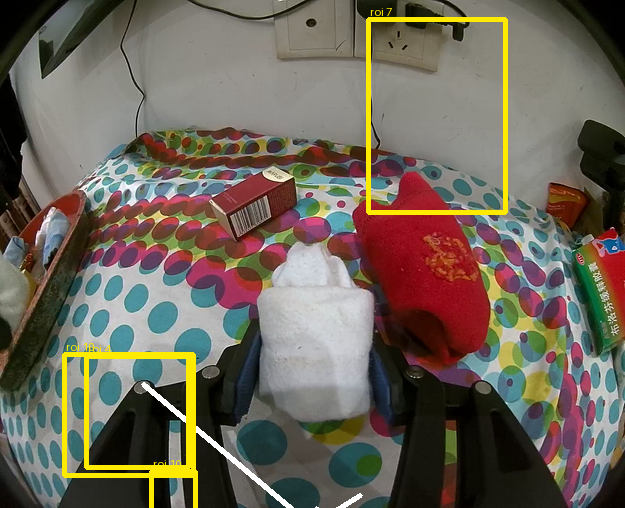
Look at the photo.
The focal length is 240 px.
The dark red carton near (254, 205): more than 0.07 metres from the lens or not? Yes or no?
Yes
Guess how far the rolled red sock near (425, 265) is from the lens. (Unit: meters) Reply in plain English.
Measured from the camera, the rolled red sock near (425, 265) is 0.089 metres away.
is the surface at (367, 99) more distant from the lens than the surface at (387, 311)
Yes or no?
Yes
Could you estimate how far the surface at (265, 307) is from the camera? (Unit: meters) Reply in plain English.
Measured from the camera, the surface at (265, 307) is 0.093 metres away.
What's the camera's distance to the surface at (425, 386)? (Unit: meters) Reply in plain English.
Seen from the camera, the surface at (425, 386) lies at a depth of 0.067 metres.
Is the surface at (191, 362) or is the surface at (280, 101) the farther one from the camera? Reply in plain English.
In terms of distance to the camera, between the surface at (191, 362) and the surface at (280, 101) the larger belongs to the surface at (280, 101).
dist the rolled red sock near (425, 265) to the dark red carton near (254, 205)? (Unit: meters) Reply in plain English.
distance from the rolled red sock near (425, 265) to the dark red carton near (254, 205) is roughly 0.122 metres
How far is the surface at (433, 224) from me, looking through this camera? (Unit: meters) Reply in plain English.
The distance from the camera to the surface at (433, 224) is 0.101 metres.
